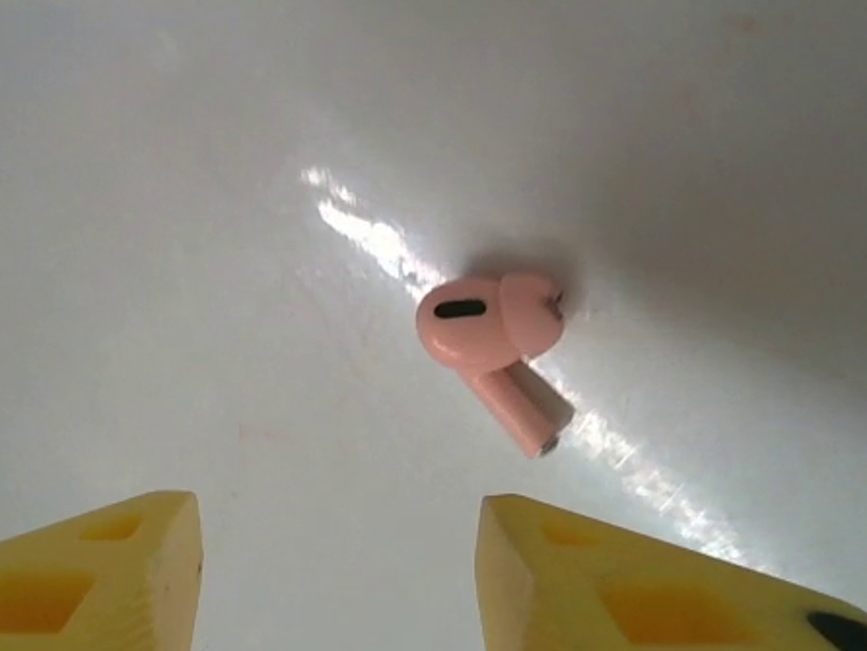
Query: To have my jaws aim straight at the earbud, which way in my camera view: up or down?
Result: up
Query: How far is the earbud displaced sideways from the gripper fingers? (Unit: cm) No need to be exact. Digits only. Count right as positive.
Result: +2
Query: How far does the earbud lie from the point of view of this shot? (Unit: cm) No need to be exact. Digits only.
Result: 12
